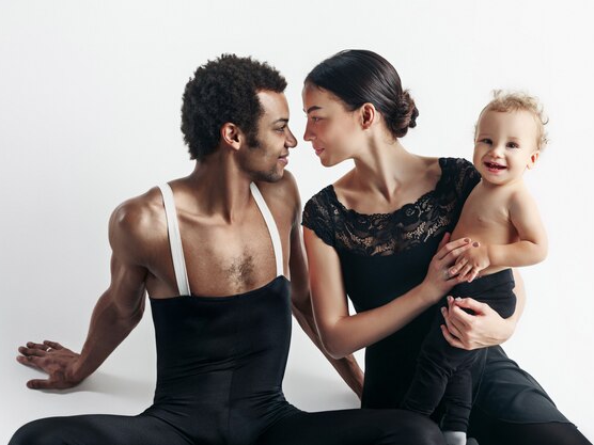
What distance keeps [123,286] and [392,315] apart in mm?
880

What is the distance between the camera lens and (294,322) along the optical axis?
4.89 metres

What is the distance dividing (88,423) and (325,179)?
6.33 ft

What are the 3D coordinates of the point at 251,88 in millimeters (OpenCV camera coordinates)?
(-140, -414, 3406)

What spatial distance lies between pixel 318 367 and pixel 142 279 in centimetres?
123

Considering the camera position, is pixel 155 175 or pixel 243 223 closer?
pixel 243 223

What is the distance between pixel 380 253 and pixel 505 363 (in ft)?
2.34

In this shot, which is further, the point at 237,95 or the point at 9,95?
the point at 9,95

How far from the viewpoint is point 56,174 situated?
4.75m

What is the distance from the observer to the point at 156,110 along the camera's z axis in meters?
4.92

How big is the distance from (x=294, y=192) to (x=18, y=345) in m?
1.51

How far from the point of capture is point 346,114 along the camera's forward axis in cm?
341

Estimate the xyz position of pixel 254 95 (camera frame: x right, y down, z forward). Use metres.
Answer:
(-0.13, -0.39, 3.41)

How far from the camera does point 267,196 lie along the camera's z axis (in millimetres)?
3642

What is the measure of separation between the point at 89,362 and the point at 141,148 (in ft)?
3.78

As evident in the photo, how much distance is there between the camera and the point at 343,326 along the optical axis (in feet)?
11.4

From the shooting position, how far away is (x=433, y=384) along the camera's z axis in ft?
11.0

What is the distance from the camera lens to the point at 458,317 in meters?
3.27

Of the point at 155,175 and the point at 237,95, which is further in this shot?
the point at 155,175

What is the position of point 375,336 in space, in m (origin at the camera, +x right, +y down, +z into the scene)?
(0.24, 0.35, 3.43)

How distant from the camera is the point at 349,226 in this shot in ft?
11.5
